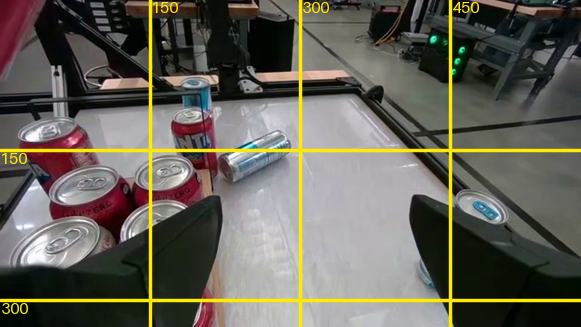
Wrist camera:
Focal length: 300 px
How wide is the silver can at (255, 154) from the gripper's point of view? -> 5.3 cm
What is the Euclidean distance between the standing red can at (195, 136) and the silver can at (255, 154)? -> 10.9 cm
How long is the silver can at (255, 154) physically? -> 13.9 cm
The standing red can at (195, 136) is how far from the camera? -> 45.5 cm
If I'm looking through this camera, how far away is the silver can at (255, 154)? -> 51.7 cm
